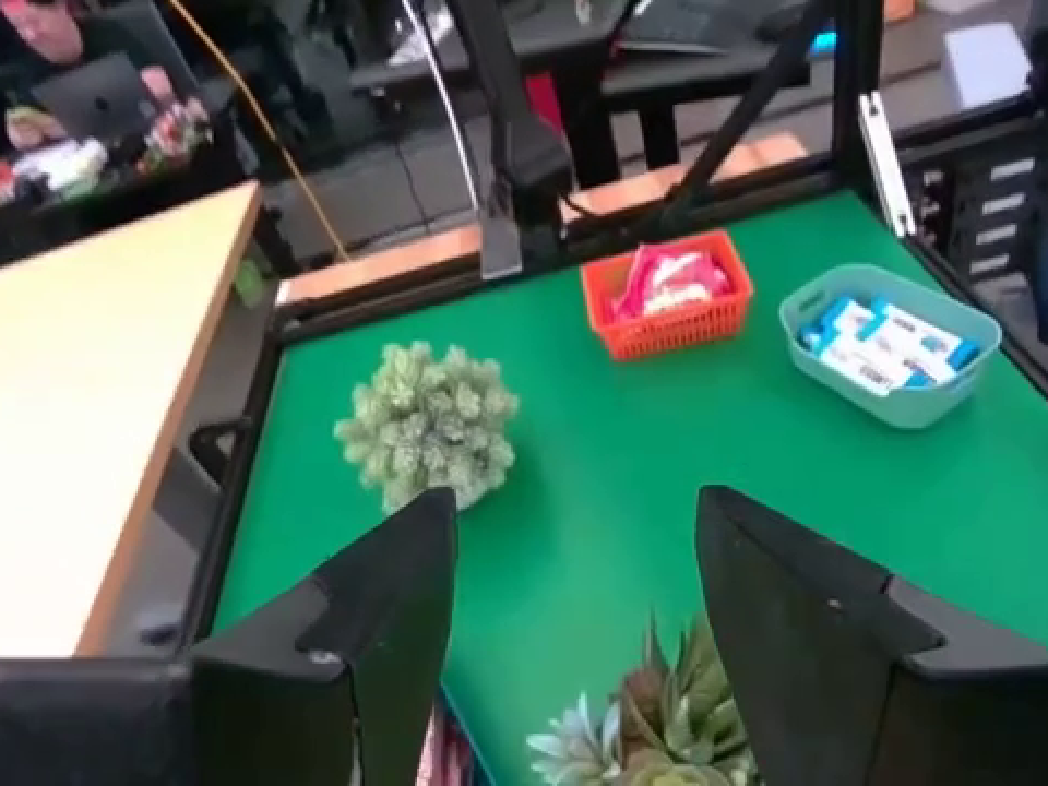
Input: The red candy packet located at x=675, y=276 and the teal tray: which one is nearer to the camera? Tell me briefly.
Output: The teal tray, by the look of it.
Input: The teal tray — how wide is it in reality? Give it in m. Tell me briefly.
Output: I'd estimate 0.159 m.
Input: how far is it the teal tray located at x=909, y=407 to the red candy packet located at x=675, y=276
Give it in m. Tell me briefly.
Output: Close to 0.249 m.
